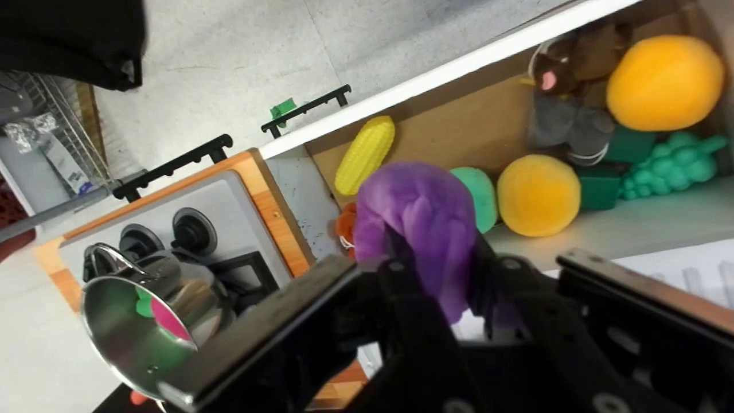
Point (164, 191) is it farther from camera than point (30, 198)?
No.
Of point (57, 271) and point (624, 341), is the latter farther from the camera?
No.
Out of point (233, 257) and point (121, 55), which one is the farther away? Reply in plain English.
Of point (233, 257) and point (121, 55), the one farther from the camera is point (121, 55).
